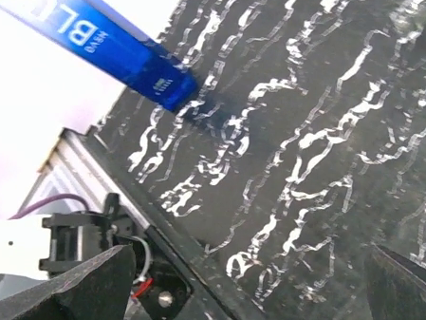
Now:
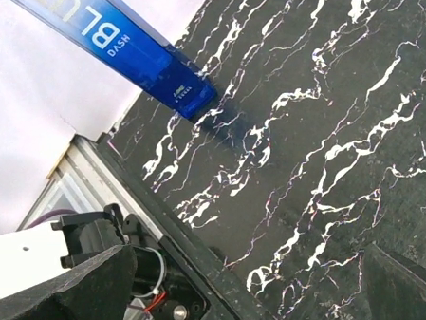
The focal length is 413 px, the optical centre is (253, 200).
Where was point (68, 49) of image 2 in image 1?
[49, 47]
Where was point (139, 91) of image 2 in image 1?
[122, 85]
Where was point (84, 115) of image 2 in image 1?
[72, 109]
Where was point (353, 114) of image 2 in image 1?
[326, 103]
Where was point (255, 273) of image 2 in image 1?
[235, 259]
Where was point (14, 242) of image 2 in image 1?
[1, 234]
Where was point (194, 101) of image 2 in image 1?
[175, 93]
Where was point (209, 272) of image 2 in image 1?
[192, 259]
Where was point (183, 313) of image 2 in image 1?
[168, 299]
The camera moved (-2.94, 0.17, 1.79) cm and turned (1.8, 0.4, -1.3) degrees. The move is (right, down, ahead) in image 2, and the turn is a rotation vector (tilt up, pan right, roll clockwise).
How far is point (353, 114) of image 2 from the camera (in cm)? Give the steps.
Match in image 1: (326, 103)
Lens distortion: small
Without the rotation = (326, 103) rotated by (-1.8, -0.4, 1.3) degrees = (325, 118)
Disparity in x = 325 - 353 = -28 px
Pixels from centre = 325 - 253 = 72 px
Depth = (focal length * move right - pixels from centre * move ahead) / disparity = (413 * (-2.94) - 72 * 1.79) / (-28) = (-1214.22 - 128.88) / (-28) = -1343.1 / (-28) = 48.0 cm
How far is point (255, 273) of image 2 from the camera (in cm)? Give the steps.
Match in image 1: (235, 259)
Lens distortion: small
Without the rotation = (235, 259) rotated by (-1.8, -0.4, 1.3) degrees = (231, 272)
Disparity in x = 231 - 255 = -24 px
Pixels from centre = 231 - 253 = -22 px
Depth = (focal length * move right - pixels from centre * move ahead) / disparity = (413 * (-2.94) - (-22) * 1.79) / (-24) = (-1214.22 - (-39.38)) / (-24) = -1174.84 / (-24) = 49.0 cm
